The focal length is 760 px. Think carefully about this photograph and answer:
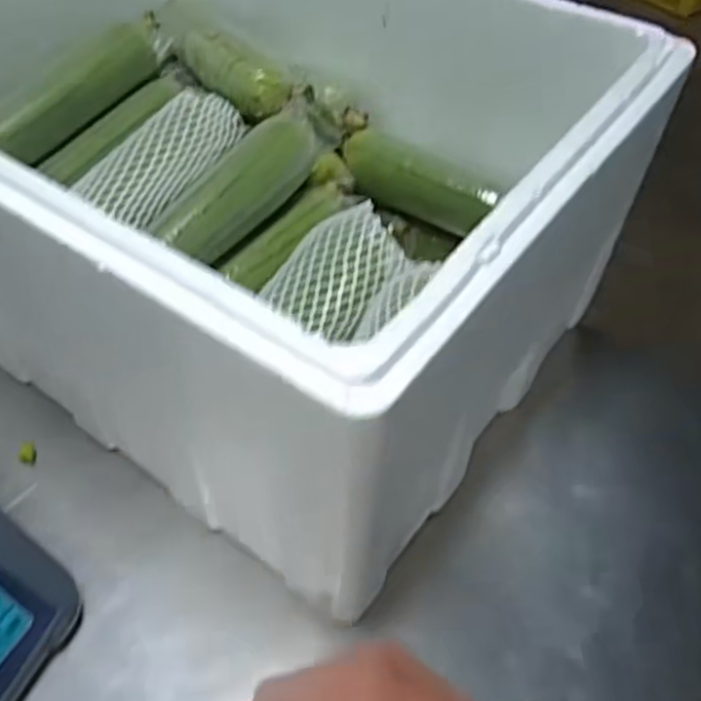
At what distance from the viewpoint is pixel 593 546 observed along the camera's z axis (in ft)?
2.238

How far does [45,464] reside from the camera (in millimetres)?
699

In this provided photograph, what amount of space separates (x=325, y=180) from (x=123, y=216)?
226mm

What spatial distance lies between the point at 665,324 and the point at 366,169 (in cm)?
142.7

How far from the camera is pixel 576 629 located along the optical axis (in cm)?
63.2

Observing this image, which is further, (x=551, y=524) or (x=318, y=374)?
(x=551, y=524)

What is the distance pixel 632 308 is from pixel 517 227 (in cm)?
165.5

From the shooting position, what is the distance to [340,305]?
24.97 inches

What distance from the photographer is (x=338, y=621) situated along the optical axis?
59.2 centimetres

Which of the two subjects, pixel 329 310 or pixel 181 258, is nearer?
pixel 181 258

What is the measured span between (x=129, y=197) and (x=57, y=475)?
273 mm

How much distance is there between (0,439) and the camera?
0.715m

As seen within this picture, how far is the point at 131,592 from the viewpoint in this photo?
60.6 centimetres

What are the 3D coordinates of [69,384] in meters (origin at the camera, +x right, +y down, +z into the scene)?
(-0.258, 0.030, 0.665)

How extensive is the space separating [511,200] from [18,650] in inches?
18.63

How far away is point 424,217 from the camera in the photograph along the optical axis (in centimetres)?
75.7

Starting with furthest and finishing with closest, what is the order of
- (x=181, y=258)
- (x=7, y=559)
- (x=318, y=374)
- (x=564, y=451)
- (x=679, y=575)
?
1. (x=564, y=451)
2. (x=679, y=575)
3. (x=7, y=559)
4. (x=181, y=258)
5. (x=318, y=374)

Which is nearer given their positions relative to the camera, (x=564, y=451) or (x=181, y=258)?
(x=181, y=258)

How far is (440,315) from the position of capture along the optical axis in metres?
0.423

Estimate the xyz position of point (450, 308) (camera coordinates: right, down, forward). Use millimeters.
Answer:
(53, -24, 428)

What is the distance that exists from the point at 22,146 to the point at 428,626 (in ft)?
1.785

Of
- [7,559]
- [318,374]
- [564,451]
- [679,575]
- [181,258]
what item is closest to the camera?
[318,374]

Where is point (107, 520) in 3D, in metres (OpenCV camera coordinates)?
(-0.216, 0.148, 0.652)
